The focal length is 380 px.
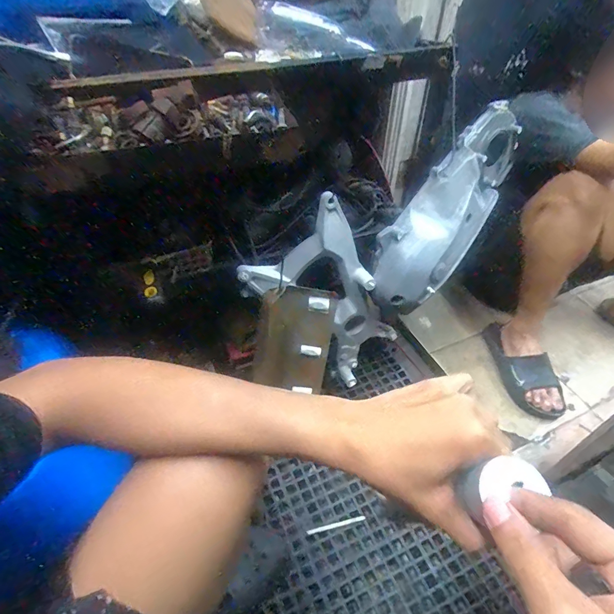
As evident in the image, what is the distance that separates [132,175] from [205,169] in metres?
0.09

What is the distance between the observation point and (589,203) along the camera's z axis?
2.603 ft

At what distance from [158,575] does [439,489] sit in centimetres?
22.5

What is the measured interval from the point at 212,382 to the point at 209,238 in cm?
38.6

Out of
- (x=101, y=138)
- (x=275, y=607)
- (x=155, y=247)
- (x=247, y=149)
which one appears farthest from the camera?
(x=275, y=607)

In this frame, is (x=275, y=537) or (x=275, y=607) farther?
(x=275, y=537)

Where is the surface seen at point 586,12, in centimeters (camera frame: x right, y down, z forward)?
(57.3, -60.4, 78.1)

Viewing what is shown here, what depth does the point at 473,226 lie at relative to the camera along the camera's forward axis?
0.74 meters

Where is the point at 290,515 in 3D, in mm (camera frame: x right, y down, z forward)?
(-33, 422, 771)

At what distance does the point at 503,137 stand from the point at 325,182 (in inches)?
14.30

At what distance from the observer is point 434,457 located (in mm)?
254

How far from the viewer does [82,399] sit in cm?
27.9

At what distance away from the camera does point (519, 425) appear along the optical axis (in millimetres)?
882

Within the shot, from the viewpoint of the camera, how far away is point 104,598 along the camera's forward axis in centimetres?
26.6

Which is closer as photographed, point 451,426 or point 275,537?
point 451,426

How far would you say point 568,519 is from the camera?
0.20 m

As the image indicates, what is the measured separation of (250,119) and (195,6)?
24.7cm

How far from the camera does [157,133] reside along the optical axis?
0.40 m

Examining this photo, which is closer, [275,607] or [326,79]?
[326,79]

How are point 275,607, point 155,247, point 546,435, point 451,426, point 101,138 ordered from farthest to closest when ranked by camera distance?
point 546,435, point 275,607, point 155,247, point 101,138, point 451,426

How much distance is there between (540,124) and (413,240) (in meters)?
0.55

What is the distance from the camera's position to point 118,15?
0.49 m

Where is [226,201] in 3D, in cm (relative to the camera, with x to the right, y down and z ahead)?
(-12.4, -16.2, 58.4)
